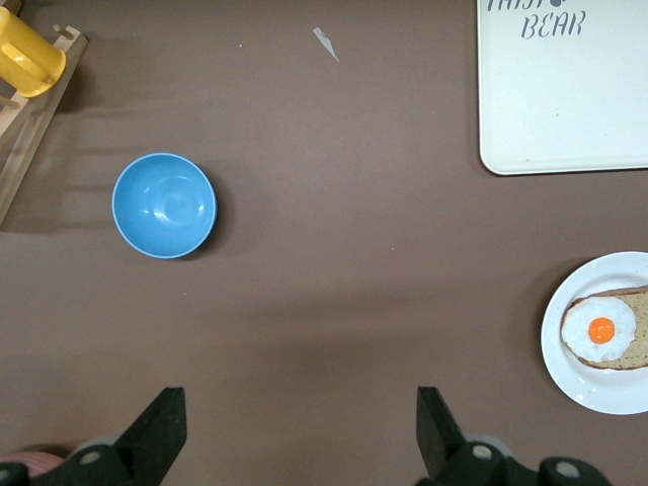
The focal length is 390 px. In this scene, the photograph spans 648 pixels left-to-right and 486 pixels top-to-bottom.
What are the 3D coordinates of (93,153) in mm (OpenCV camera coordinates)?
(-329, -133, 548)

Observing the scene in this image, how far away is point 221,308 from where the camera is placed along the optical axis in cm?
56.2

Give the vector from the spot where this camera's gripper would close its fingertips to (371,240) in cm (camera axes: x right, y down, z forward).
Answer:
(7.1, -7.2, 38.3)

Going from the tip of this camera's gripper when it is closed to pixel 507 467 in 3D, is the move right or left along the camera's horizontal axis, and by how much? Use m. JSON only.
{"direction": "right", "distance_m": 0.057}

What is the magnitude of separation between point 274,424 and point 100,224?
384 mm

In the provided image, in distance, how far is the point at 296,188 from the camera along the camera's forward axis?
21.42 inches

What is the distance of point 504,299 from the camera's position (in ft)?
1.799

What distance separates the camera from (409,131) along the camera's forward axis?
1.747 ft

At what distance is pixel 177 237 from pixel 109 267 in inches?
4.66

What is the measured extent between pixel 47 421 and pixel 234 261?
380 mm

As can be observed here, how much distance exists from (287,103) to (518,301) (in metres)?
0.423

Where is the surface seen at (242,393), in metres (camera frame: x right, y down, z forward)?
(-0.124, 0.213, 0.572)

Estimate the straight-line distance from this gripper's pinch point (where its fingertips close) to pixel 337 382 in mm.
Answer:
424

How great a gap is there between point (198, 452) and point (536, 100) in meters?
0.693

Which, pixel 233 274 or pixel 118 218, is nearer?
pixel 118 218

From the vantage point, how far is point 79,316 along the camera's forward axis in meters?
0.570

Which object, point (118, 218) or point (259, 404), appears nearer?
point (118, 218)

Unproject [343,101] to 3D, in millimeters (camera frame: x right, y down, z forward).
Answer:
(22, -198, 532)

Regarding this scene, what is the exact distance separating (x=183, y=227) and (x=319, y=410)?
326 mm

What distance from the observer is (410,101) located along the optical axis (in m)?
0.529

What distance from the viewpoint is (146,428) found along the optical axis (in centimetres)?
11.9

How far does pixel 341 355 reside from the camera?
1.846 feet

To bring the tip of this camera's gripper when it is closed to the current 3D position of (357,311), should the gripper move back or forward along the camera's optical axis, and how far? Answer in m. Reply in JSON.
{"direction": "forward", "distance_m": 0.392}

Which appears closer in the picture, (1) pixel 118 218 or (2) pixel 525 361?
(1) pixel 118 218

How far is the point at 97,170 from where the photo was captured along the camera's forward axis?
1.805 ft
